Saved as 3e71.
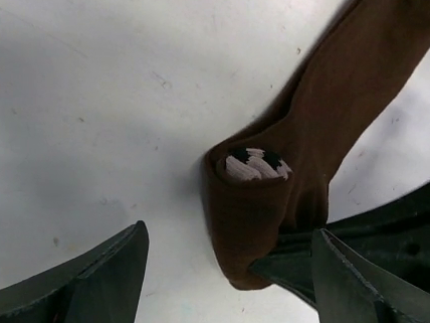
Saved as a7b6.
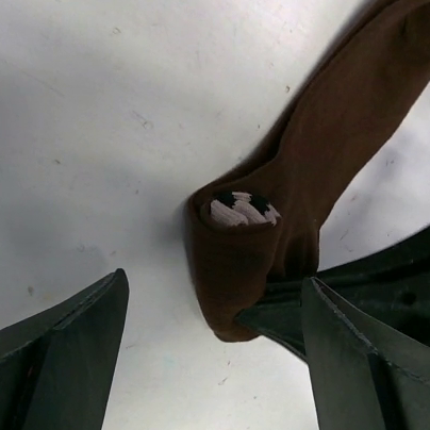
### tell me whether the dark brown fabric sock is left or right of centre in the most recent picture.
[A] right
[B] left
[A]

